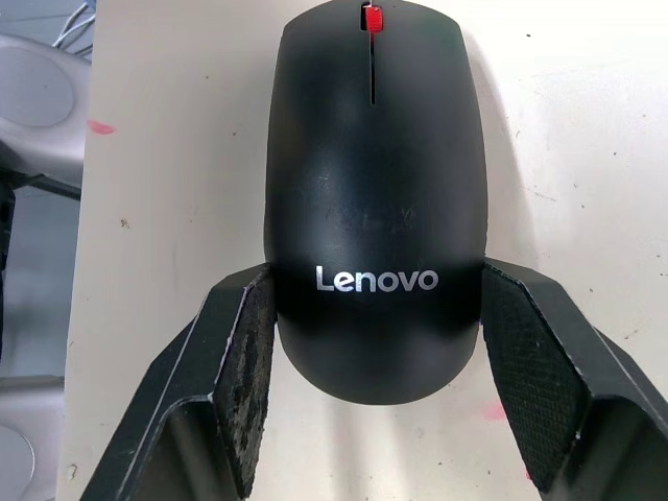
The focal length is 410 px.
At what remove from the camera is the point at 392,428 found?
0.383ft

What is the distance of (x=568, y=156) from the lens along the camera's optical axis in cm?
13.0

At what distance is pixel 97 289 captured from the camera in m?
0.125

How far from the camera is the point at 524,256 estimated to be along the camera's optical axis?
124mm

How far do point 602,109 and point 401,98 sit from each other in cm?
8.4

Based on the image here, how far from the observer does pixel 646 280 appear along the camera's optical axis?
0.401ft

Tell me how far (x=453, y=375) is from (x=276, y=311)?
44mm

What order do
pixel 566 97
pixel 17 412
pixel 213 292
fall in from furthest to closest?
1. pixel 17 412
2. pixel 566 97
3. pixel 213 292

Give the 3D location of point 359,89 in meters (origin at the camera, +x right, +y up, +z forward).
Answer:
(0.006, 0.036, 0.094)

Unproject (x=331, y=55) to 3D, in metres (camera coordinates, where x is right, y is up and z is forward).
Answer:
(-0.001, 0.046, 0.098)

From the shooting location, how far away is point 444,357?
0.297 feet

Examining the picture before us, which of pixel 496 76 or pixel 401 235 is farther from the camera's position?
pixel 496 76

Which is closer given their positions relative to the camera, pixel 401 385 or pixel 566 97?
pixel 401 385

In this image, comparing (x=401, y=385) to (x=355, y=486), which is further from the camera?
(x=355, y=486)

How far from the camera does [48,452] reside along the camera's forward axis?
0.268m

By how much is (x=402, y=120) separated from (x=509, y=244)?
58 mm

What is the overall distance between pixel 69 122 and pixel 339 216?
0.294 metres

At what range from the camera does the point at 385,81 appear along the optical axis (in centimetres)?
9.4

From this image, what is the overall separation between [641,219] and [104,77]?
0.181 metres

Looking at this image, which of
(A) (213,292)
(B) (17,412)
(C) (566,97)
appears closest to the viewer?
(A) (213,292)

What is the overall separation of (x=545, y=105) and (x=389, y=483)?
127 millimetres

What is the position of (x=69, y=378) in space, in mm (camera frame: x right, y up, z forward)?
(-79, -39, 120)

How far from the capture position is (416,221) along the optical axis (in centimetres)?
8.7
